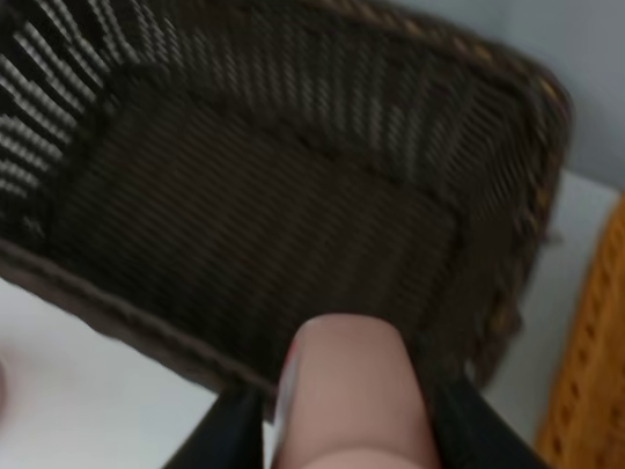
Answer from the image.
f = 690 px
camera range to the dark basket near [257, 217] - 42.8 cm
depth reading for the point at [389, 309] - 39.9 cm
nearer item, the point at [200, 199] vs the point at [149, 408] - The point at [149, 408]
the dark basket near [257, 217] to the point at [593, 100] straight line - 20.1 cm
distant one of the point at [593, 100], the point at [580, 328] - The point at [593, 100]
